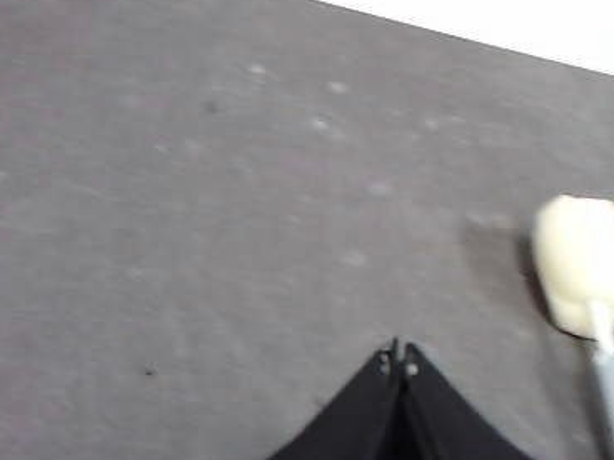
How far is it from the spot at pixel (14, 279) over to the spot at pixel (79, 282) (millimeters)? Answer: Around 26 millimeters.
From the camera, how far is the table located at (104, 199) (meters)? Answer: Somewhere near 0.418 meters.
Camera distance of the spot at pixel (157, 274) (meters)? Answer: The depth is 0.380 meters.
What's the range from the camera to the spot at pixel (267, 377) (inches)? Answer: The camera is 13.4 inches from the spot at pixel (267, 377).
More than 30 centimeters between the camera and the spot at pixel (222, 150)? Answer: yes
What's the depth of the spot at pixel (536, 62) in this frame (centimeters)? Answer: Approximately 78.7 centimeters.
